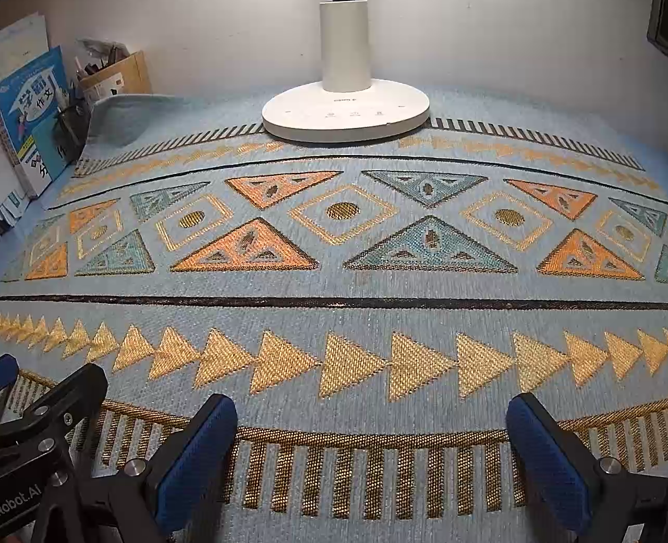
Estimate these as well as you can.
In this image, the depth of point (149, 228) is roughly 20 centimeters.
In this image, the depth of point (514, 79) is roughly 30 centimeters.
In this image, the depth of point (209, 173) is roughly 23 centimeters.
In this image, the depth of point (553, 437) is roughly 6 centimeters.
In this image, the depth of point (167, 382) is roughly 12 centimeters.
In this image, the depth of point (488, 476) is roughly 8 centimeters.
